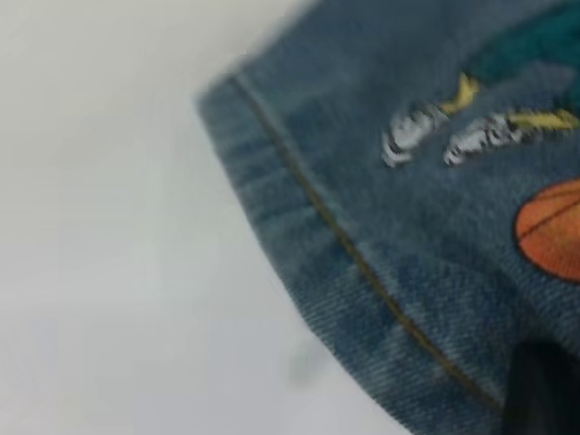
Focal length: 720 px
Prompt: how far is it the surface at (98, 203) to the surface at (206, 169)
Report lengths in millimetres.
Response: around 52 millimetres

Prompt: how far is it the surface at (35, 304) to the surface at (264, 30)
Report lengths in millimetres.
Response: around 158 millimetres

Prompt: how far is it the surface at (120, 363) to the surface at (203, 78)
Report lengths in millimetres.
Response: around 128 millimetres

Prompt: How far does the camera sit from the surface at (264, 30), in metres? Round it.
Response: around 0.27 metres

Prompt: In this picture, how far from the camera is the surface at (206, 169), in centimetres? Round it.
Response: around 29 centimetres

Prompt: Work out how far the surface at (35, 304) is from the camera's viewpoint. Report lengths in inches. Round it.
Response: around 13 inches

